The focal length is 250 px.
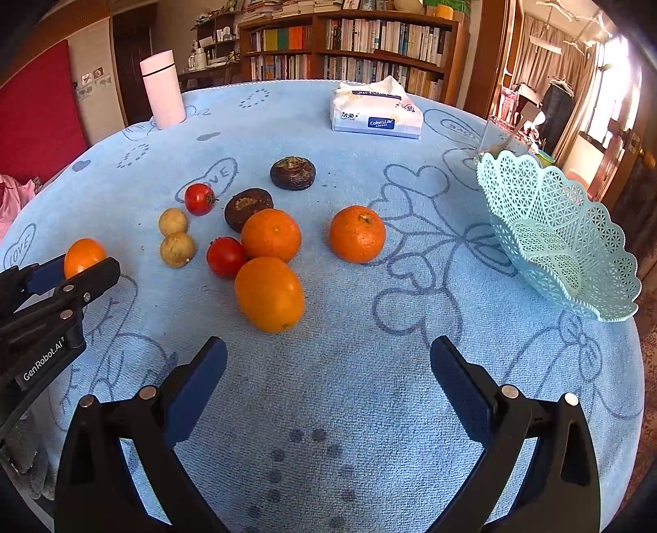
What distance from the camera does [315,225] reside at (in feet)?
0.645

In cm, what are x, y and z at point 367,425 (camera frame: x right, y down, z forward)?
(2.2, 8.1, 11.1)

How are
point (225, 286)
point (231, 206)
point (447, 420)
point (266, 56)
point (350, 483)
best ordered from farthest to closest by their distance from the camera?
1. point (266, 56)
2. point (231, 206)
3. point (225, 286)
4. point (447, 420)
5. point (350, 483)

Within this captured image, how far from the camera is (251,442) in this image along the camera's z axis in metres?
0.102

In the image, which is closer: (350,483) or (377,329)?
(350,483)

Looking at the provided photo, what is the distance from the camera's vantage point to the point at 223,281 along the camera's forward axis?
6.37 inches

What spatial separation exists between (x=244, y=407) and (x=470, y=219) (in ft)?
0.779

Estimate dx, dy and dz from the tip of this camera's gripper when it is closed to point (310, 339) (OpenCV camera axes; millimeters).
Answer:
(-9, 4, 10)

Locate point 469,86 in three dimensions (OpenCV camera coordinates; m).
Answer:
(0.741, -0.932, 0.877)

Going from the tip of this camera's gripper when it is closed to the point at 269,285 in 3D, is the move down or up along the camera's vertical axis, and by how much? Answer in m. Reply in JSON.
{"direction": "up", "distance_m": 0.028}

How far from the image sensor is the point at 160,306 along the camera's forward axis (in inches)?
5.77

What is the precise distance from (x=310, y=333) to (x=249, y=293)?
0.042 meters

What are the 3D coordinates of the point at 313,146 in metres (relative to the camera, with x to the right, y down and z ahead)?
(-0.014, -0.144, 0.274)

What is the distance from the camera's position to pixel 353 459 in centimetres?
9.9

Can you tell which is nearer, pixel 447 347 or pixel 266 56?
pixel 447 347

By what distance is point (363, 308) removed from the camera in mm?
153

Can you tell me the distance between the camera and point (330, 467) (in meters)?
0.095

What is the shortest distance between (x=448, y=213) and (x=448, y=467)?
204mm

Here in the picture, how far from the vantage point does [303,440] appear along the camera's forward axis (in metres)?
0.105

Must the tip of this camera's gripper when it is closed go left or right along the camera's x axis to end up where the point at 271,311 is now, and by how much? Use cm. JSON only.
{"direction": "left", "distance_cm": 2.8}

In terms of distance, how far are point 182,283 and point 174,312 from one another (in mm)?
23

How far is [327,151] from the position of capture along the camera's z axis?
0.268m

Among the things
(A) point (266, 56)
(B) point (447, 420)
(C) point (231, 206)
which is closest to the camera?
(B) point (447, 420)

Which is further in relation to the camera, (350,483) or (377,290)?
(377,290)

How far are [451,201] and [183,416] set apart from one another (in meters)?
0.262

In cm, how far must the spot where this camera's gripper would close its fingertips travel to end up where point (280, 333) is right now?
3.0

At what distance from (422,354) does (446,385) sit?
48 mm
